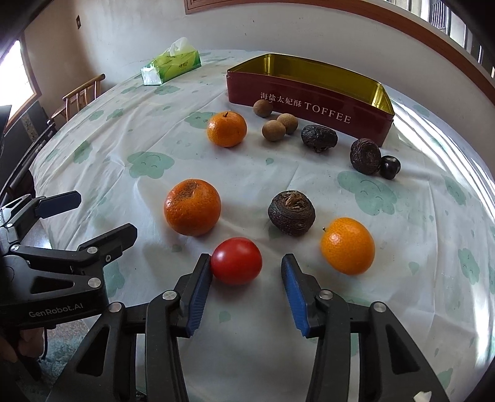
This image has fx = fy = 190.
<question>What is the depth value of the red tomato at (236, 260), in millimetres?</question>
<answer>~102 millimetres</answer>
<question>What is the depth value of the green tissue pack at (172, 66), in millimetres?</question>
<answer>~326 millimetres</answer>
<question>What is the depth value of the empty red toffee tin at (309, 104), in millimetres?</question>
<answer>~203 millimetres</answer>
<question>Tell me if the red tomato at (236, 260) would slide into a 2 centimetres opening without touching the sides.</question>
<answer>nope</answer>
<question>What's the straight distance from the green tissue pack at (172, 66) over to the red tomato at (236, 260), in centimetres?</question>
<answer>~45.8 centimetres</answer>
